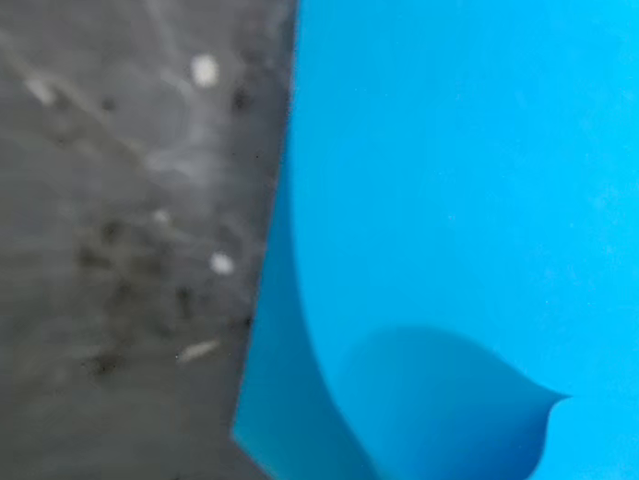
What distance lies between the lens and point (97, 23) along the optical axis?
0.051 m

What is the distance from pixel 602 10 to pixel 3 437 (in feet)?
0.207

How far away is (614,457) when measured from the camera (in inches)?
3.21

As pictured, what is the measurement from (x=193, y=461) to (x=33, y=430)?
0.012m

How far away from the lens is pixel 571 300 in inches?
2.81

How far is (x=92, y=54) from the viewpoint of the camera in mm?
52

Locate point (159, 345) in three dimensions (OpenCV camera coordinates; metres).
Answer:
(-0.012, 0.008, 0.059)

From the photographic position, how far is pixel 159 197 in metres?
0.056

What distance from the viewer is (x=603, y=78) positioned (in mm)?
62

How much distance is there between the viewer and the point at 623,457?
0.269 feet

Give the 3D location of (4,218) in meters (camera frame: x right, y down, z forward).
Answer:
(-0.020, -0.001, 0.053)

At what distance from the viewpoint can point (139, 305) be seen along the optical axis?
0.190 ft

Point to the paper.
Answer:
(618, 90)
